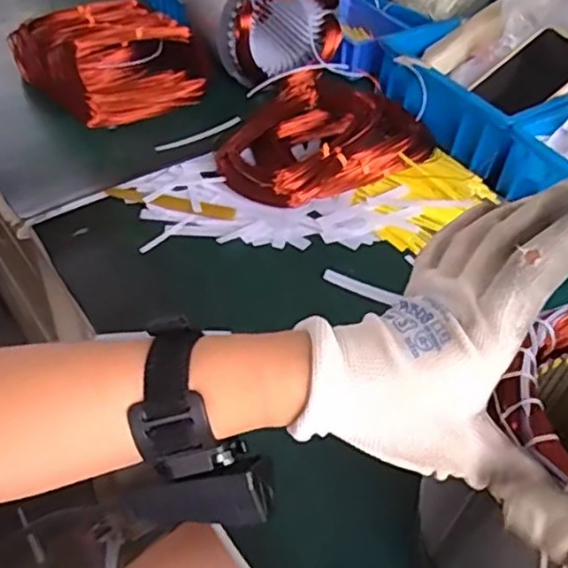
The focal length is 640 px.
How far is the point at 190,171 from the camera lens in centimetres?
66.5

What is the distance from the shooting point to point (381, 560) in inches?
16.84

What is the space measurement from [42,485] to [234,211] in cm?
35.4

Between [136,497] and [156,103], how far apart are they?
787 millimetres

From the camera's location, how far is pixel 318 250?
0.615 m

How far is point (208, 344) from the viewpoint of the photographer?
313mm

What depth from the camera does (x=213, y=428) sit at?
12.15 inches

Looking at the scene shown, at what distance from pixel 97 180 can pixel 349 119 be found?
285 mm

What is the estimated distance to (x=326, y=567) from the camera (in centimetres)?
42.6

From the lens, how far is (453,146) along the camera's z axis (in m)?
0.712

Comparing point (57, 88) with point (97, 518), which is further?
point (97, 518)

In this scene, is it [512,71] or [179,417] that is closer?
[179,417]

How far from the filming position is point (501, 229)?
295 millimetres

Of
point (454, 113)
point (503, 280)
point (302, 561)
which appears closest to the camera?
point (503, 280)

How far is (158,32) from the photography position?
0.733 m

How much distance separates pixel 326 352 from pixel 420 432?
0.171ft

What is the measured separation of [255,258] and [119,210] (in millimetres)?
143

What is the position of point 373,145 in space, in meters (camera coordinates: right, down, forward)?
(0.098, -0.151, 0.690)

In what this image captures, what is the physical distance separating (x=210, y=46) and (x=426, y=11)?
12.05 inches

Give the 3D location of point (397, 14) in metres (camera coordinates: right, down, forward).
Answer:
(0.155, -0.368, 0.852)

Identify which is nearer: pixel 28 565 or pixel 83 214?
pixel 83 214

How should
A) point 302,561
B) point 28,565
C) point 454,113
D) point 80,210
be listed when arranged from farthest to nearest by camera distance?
point 28,565 > point 454,113 > point 80,210 > point 302,561

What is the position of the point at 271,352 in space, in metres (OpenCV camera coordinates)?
(-0.006, 0.031, 0.301)
